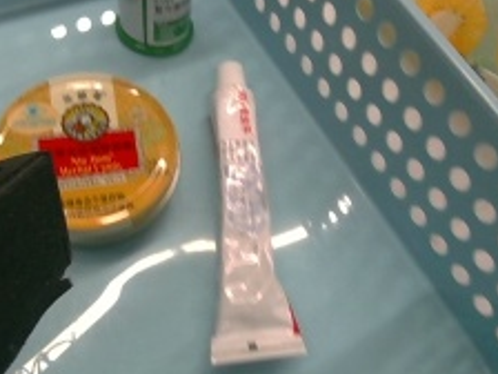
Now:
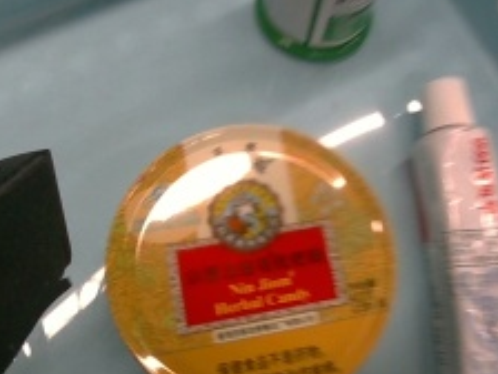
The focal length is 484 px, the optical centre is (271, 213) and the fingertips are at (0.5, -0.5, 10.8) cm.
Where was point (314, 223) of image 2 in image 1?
[129, 128]
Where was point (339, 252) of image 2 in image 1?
[142, 144]
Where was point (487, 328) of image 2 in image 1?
[240, 196]
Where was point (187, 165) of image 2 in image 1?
[50, 93]
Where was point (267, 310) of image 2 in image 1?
[93, 172]
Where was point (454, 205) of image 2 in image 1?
[225, 128]
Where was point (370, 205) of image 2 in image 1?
[164, 120]
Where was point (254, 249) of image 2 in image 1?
[89, 140]
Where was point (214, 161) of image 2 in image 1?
[68, 91]
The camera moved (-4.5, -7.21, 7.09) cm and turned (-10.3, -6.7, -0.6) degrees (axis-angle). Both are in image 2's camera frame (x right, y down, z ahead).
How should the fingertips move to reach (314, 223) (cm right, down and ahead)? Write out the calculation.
Same point in image 1: (129, 128)
Lens distortion: small
Without the rotation = (129, 128) rotated by (10.3, 6.7, 0.6) degrees = (185, 37)
Shift in y = 37 - 223 = -186 px
Pixels from centre = 37 - 213 = -176 px
Depth = (focal length * move down - pixels from centre * move ahead) / shift = (484 * (-7.21) - (-176) * 7.09) / (-186) = (-3489.64 - (-1247.84)) / (-186) = -2241.8 / (-186) = 12.1 cm
Right of the camera = (x - centre x) * depth / focal length = (314 - 271) * 12.1 / 484 = 1.1 cm
Down from the camera = (y - centre y) * depth / focal length = (223 - 213) * 12.1 / 484 = 0.2 cm
Offset = (right, down, depth) - fingertips = (1.1, 0.2, 12.1) - (0.5, -0.5, 10.8) = (0.6, 0.7, 1.3) cm
Would closing now pinch that exact spot? maybe
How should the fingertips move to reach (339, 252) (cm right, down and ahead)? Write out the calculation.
Same point in image 1: (142, 144)
Lens distortion: small
Without the rotation = (142, 144) rotated by (10.3, 6.7, 0.6) degrees = (198, 54)
Shift in y = 54 - 252 = -198 px
Pixels from centre = 54 - 213 = -159 px
Depth = (focal length * move down - pixels from centre * move ahead) / shift = (484 * (-7.21) - (-159) * 7.09) / (-198) = (-3489.64 - (-1127.31)) / (-198) = -2362.33 / (-198) = 11.9 cm
Right of the camera = (x - centre x) * depth / focal length = (339 - 271) * 11.9 / 484 = 1.7 cm
Down from the camera = (y - centre y) * depth / focal length = (252 - 213) * 11.9 / 484 = 1.0 cm
Offset = (right, down, depth) - fingertips = (1.7, 1.0, 11.9) - (0.5, -0.5, 10.8) = (1.2, 1.5, 1.1) cm
Would closing now pinch that exact spot? maybe
